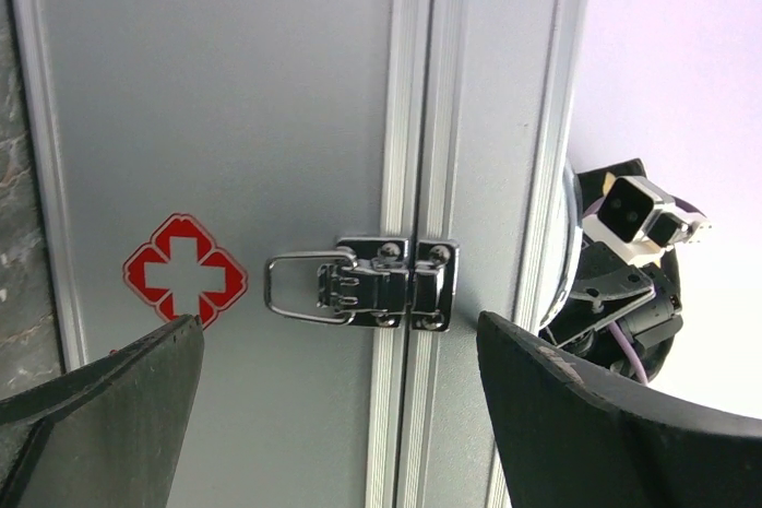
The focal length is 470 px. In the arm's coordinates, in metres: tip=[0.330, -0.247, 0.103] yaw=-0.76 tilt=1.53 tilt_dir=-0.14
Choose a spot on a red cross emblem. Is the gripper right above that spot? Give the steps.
Red cross emblem: pixel (180, 226)
Going straight down, the gripper lands at: (337, 322)
Gap right in the image ≈ 0.003 m
Gap up in the image ≈ 0.030 m
Image right, in the arm's axes = (cos(yaw), sin(yaw)) = (cos(-0.76), sin(-0.76)) = (0.725, -0.689)
Image up, in the arm's axes = (-sin(yaw), cos(yaw)) = (0.689, 0.725)
Move = gap right · image right + gap up · image up = 0.003 · (0.725, -0.689) + 0.030 · (0.689, 0.725) = (0.023, 0.020) m
Target = tip + move = (0.330, -0.247) + (0.023, 0.020) = (0.353, -0.227) m
Distance to move = √(0.023² + 0.020²) = 0.030 m
Lined up (within 0.02 m)? 0.030 ≥ 0.02, so no
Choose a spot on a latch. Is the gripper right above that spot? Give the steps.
Latch: pixel (376, 284)
Going straight down, the gripper lands at: (337, 322)
Gap right in the image ≈ -0.002 m
Gap up in the image ≈ 0.013 m
Image right, in the arm's axes = (cos(yaw), sin(yaw)) = (cos(-0.76), sin(-0.76)) = (0.725, -0.689)
Image up, in the arm's axes = (-sin(yaw), cos(yaw)) = (0.689, 0.725)
Move = gap right · image right + gap up · image up = -0.002 · (0.725, -0.689) + 0.013 · (0.689, 0.725) = (0.008, 0.011) m
Target = tip + move = (0.330, -0.247) + (0.008, 0.011) = (0.338, -0.236) m
Distance to move = √(0.008² + 0.011²) = 0.014 m
Lined up (within 0.02 m)? 0.014 < 0.02, so yes
